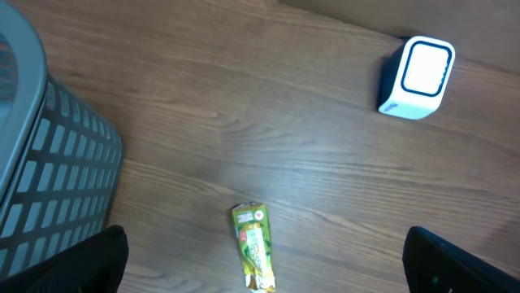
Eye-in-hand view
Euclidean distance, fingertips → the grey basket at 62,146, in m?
0.250 m
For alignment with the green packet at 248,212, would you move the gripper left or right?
left
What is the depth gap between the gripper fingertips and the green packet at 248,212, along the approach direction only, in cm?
25.8 cm
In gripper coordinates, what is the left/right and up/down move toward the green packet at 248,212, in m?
0.021 m to the left / 0.204 m down
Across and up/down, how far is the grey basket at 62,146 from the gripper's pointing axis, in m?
0.192 m to the left / 0.037 m down
